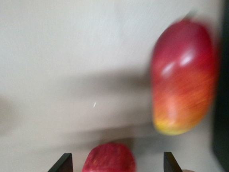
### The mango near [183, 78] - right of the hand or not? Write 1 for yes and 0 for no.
1

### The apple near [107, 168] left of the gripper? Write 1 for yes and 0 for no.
1

